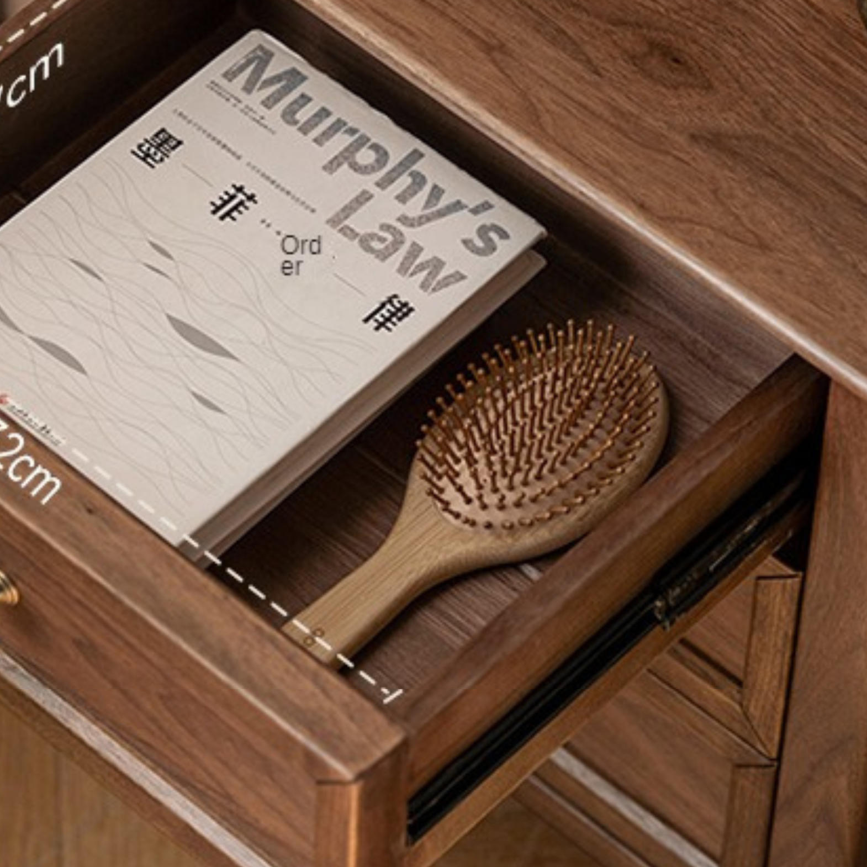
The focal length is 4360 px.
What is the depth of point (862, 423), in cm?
161.3
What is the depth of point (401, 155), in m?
1.749
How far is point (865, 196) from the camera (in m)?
1.634
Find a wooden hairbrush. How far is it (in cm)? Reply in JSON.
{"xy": [503, 473], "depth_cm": 165.2}
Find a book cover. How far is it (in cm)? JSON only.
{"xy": [226, 289], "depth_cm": 170.7}
